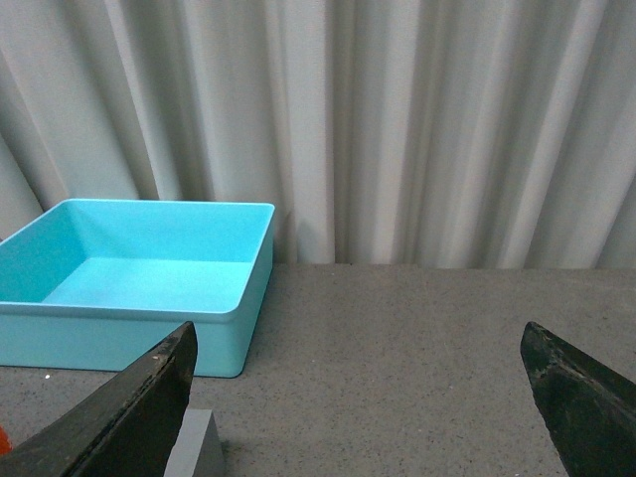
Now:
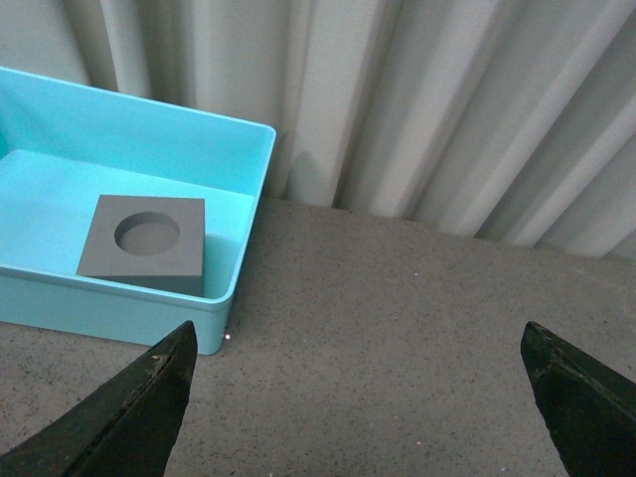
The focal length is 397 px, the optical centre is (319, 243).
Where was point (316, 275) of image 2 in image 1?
[322, 313]
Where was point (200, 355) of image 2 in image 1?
[226, 379]
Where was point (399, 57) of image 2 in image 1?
[357, 135]
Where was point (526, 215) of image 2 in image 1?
[509, 241]
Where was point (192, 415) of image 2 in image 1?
[219, 422]
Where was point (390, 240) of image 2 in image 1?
[386, 280]
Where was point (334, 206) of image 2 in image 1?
[337, 261]
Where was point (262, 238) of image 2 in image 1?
[276, 292]
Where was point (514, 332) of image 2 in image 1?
[509, 335]
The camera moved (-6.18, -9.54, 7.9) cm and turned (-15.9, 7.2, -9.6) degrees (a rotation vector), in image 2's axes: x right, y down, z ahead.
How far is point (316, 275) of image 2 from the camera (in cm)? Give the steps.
Same point in image 1: (322, 313)
Lens distortion: small
With the camera's turn undone = (322, 313) rotated by (15.9, -7.2, 9.6) degrees = (270, 198)
Parallax in y = 198 - 275 = -77 px
Pixels from centre = 198 - 243 = -45 px
Depth = (focal length × move down - pixels from centre × move ahead) / parallax = (397 × (-9.54) - (-45) × 7.9) / (-77) = (-3787.38 - (-355.5)) / (-77) = -3431.88 / (-77) = 44.6 cm
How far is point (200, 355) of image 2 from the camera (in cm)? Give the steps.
Same point in image 1: (226, 379)
Lens distortion: small
With the camera's turn undone = (226, 379) rotated by (15.9, -7.2, 9.6) degrees = (165, 246)
Parallax in y = 246 - 355 = -109 px
Pixels from centre = 246 - 243 = 3 px
Depth = (focal length × move down - pixels from centre × move ahead) / parallax = (397 × (-9.54) - 3 × 7.9) / (-109) = (-3787.38 - 23.7) / (-109) = -3811.08 / (-109) = 35.0 cm
